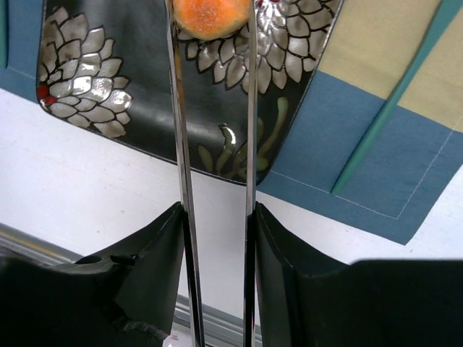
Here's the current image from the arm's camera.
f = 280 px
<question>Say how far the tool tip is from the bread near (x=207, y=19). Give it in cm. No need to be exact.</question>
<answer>About 12 cm.</answer>
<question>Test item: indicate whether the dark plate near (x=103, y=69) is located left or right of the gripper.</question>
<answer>My answer: left.</answer>
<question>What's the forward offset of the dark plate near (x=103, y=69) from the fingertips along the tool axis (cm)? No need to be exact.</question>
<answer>Around 12 cm forward.</answer>
